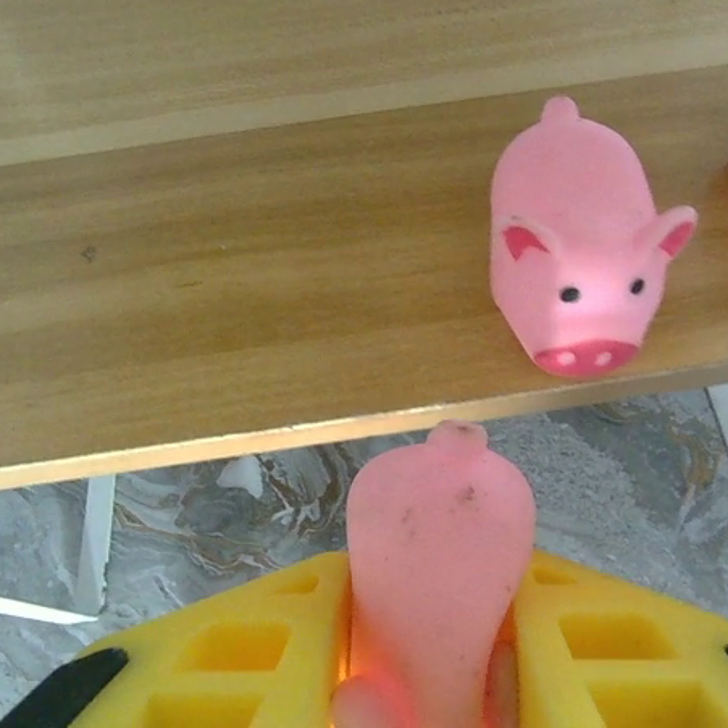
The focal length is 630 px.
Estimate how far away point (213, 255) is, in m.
0.14
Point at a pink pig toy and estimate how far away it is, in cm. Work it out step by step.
Position in the image: (438, 551)
Endpoints: (350, 571), (519, 583)
Span in pixels = sqrt((519 - 350)^2 + (583 - 571)^2) = 169 px
Physical span ≈ 2.1 cm
Distance from the camera = focal length * physical span / span in pixels = 630 * 2.1 / 169 = 7.8 cm
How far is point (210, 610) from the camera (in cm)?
7.2
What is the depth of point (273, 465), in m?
0.28
